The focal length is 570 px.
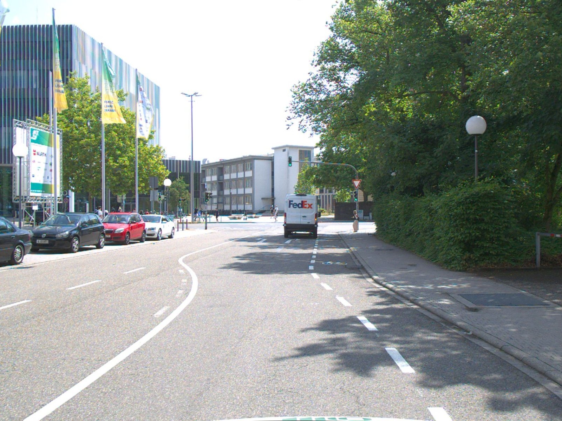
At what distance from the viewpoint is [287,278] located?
13176 mm

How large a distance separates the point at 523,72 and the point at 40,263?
49.0ft

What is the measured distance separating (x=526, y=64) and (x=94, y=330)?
943cm

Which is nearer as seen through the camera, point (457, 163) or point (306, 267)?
point (306, 267)

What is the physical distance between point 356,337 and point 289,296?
347 centimetres

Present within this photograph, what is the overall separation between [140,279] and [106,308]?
13.6 ft

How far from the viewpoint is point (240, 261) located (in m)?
17.5

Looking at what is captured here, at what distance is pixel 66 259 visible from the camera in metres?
19.6

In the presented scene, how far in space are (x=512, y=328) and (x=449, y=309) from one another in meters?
1.55

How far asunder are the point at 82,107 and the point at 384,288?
1606 inches

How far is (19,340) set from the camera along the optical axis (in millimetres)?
6713

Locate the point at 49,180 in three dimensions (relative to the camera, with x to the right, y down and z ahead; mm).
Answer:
(-11264, -1390, 27971)

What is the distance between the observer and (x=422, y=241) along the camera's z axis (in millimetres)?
19902

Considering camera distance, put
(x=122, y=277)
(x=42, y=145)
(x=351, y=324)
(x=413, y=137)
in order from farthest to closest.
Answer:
(x=42, y=145)
(x=413, y=137)
(x=122, y=277)
(x=351, y=324)

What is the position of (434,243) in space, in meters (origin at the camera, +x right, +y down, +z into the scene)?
(4.65, 0.96, 17.04)

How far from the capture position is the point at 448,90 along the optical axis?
23946 mm

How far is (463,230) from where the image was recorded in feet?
45.6

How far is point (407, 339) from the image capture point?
6.95 meters

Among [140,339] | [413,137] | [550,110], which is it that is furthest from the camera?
[413,137]

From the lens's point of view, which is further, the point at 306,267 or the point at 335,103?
the point at 335,103

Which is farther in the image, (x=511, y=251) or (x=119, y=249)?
(x=119, y=249)

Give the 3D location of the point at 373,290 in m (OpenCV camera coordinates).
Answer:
(1.83, 1.52, 11.22)

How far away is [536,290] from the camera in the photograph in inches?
404
